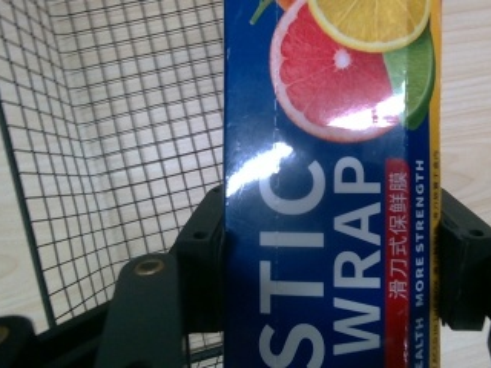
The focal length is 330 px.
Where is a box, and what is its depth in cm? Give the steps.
Pixel: (333, 60)
Endpoints: (226, 184), (438, 184)
Size in pixels = 438 − 226 = 212 px
Real size ≈ 4.8 cm
Distance = focal length × real size / size in pixels = 330 × 4.8 / 212 = 7.5 cm
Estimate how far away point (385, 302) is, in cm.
7.5
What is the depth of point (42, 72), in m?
0.231
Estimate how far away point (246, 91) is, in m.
0.076
